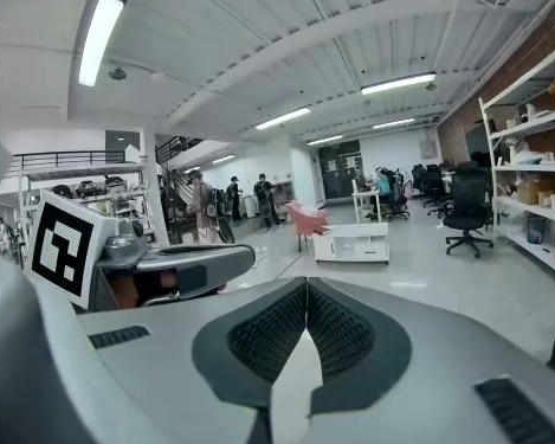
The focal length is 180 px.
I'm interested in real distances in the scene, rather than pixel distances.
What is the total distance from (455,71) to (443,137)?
250.0 cm

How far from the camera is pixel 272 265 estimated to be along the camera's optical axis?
2.812 m

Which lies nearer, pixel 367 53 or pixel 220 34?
pixel 220 34

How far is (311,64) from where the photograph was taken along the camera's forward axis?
1.970 metres

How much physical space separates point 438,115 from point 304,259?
17.980ft

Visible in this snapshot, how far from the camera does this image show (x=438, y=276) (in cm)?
142.7

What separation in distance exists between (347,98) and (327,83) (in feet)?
2.409

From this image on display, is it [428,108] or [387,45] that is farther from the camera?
[428,108]

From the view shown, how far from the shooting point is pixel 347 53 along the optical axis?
5.524 ft

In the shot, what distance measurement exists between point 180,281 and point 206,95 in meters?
3.117

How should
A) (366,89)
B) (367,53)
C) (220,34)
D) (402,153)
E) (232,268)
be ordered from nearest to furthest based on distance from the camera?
(232,268) → (220,34) → (367,53) → (366,89) → (402,153)

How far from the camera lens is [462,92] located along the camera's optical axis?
6.661ft

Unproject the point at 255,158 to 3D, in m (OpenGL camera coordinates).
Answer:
(-0.732, 1.938, -5.285)

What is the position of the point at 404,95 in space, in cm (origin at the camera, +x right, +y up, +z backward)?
(289.1, 290.7, -282.8)

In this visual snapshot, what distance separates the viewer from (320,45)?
156.6 cm

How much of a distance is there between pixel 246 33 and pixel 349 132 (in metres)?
4.165

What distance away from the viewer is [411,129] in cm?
390.9

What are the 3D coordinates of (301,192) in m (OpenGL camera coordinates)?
(0.666, 0.842, -5.025)

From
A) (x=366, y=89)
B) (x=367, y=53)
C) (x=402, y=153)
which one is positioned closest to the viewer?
(x=367, y=53)

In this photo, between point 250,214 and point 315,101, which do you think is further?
point 250,214

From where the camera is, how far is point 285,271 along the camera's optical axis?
2.543 m

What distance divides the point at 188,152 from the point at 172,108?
293.5cm

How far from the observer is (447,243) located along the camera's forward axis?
189.2 centimetres
